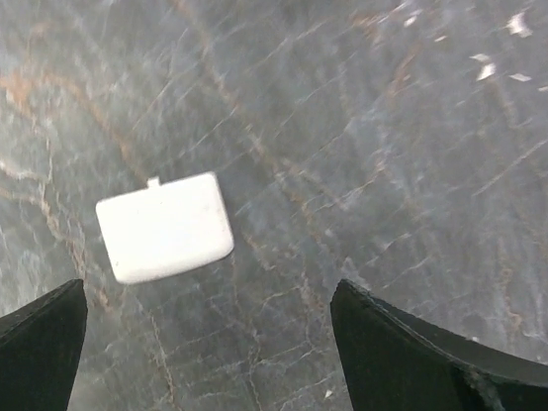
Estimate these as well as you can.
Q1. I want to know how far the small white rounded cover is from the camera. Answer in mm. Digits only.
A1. 168

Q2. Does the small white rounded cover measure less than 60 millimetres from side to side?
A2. Yes

